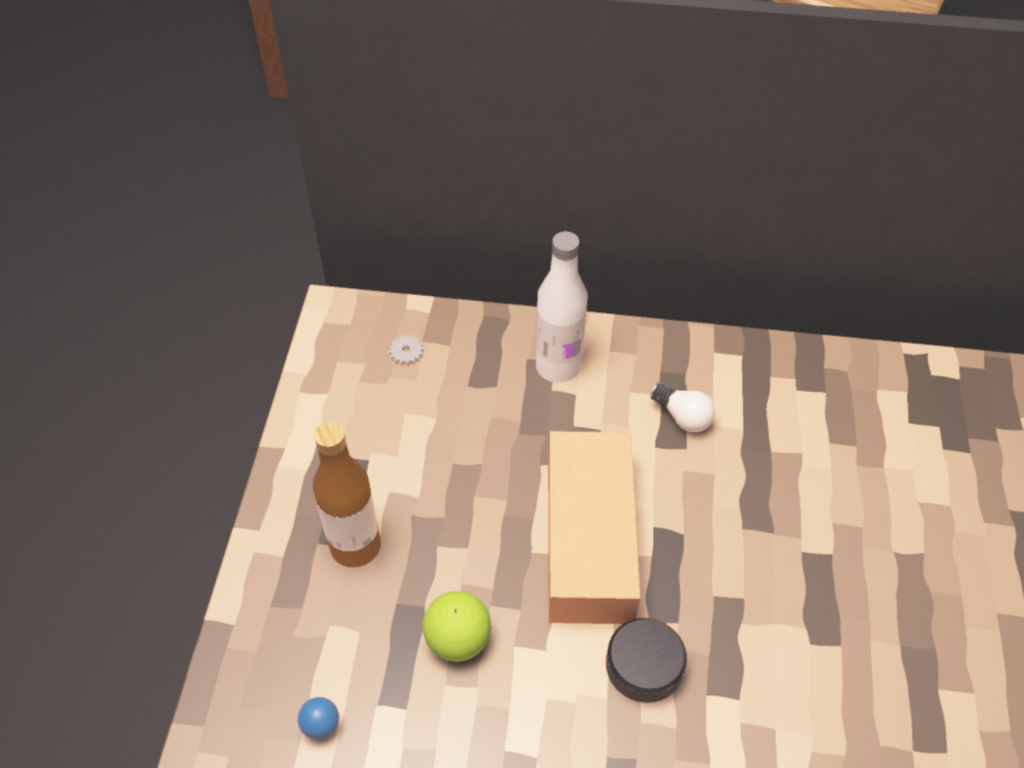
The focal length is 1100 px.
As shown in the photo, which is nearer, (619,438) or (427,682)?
(427,682)

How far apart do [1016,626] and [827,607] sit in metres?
0.208

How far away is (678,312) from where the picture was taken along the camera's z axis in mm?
1602

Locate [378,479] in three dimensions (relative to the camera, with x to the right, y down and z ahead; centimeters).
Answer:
(-16.2, 11.6, 133.3)

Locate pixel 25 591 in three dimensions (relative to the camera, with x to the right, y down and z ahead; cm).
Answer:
(-87.9, 37.5, 198.1)

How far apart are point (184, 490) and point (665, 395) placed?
1123 mm

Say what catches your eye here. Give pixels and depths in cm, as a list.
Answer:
- gear [406, 345]: 144.6 cm
- bottle [344, 500]: 114.8 cm

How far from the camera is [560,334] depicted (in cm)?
134.2

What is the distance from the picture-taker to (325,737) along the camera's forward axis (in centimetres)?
112.7

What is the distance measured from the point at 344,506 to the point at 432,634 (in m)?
0.164

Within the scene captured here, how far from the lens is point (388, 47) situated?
50.87 inches

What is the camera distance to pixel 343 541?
121.2cm

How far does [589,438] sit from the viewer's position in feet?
4.229

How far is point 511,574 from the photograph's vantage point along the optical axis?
4.126 feet

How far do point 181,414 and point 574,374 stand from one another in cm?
109.4

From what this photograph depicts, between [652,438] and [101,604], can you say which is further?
[101,604]

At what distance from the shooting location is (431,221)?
1.516m
